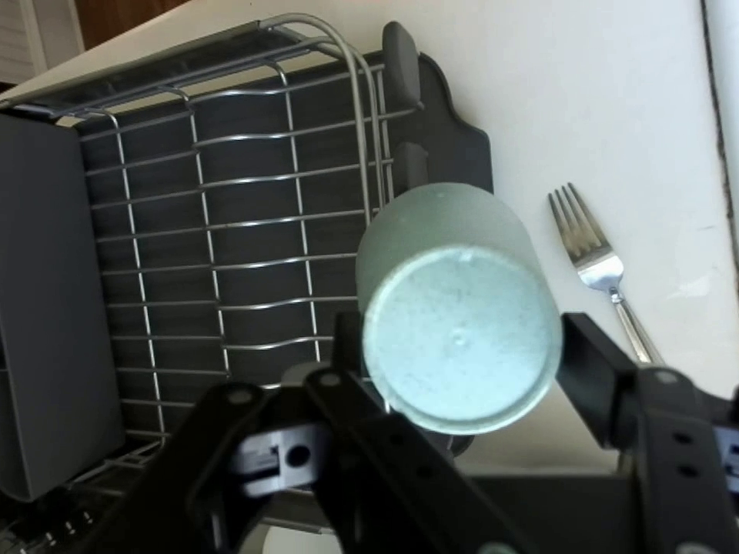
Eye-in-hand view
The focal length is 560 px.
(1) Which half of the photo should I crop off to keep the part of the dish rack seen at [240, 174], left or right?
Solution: right
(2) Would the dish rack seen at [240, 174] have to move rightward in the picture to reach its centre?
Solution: yes
